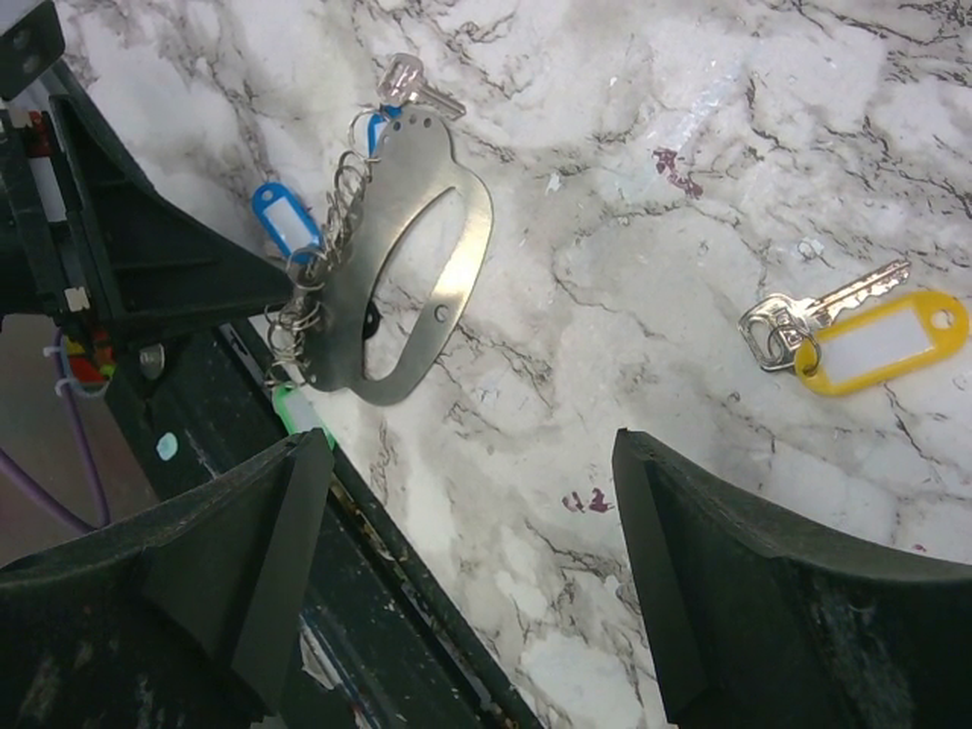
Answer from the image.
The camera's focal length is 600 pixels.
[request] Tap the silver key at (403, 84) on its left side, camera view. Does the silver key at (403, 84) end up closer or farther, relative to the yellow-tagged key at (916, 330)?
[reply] closer
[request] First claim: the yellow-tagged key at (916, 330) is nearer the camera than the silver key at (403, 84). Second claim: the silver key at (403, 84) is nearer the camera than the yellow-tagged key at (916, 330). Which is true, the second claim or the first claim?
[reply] the first claim
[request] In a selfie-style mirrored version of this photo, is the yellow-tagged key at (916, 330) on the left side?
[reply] yes
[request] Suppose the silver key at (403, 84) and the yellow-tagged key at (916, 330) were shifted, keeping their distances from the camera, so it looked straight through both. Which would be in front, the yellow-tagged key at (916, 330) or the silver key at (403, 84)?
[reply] the yellow-tagged key
